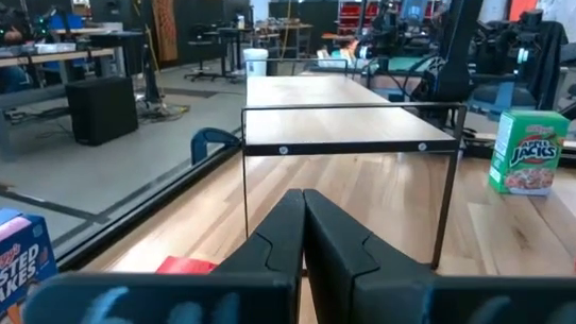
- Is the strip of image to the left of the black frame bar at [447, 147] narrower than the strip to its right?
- no
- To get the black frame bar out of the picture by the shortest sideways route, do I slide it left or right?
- right
